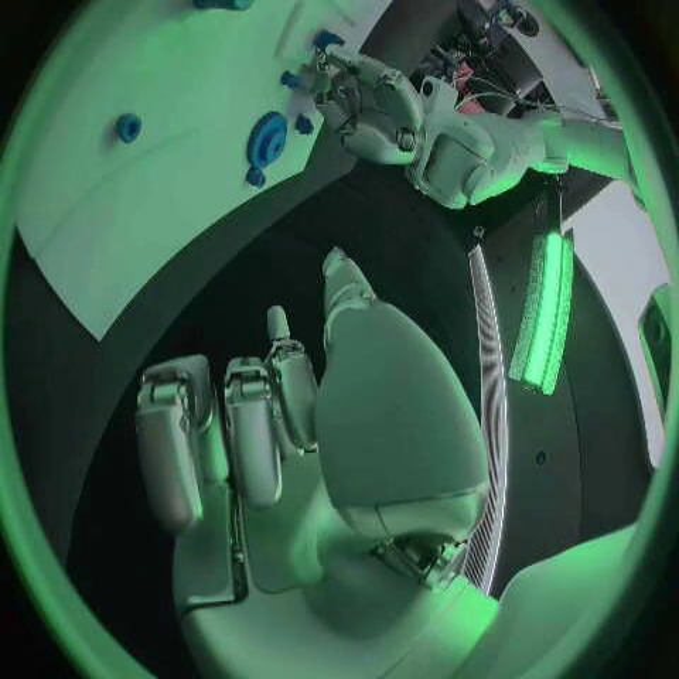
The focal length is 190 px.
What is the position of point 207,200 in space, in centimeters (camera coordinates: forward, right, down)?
(16.5, -14.4, -12.6)

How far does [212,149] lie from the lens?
0.125 metres

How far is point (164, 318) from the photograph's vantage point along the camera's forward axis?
0.214 meters

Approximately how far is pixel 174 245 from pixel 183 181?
0.064m

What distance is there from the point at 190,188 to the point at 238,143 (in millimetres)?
65

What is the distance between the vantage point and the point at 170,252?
0.516 ft

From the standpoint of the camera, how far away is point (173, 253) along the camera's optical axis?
0.163 meters

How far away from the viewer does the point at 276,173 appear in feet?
0.854

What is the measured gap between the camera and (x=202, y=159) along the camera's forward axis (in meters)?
0.123

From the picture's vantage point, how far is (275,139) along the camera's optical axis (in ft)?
0.559

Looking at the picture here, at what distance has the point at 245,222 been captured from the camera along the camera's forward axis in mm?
289

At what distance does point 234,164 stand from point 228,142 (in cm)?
3.1

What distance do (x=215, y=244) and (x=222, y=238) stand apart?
0.015 meters

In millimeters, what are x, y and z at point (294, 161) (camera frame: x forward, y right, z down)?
(283, -71, -256)

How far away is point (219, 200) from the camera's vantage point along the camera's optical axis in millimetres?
186

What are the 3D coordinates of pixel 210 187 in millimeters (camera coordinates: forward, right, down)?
(157, -136, -133)
